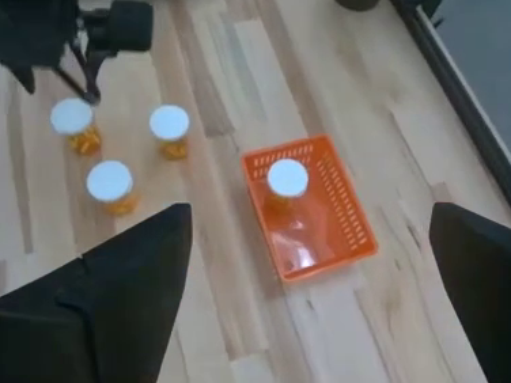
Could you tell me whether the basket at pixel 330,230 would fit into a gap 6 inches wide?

yes

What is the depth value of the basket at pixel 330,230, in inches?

Approximately 21.0 inches.

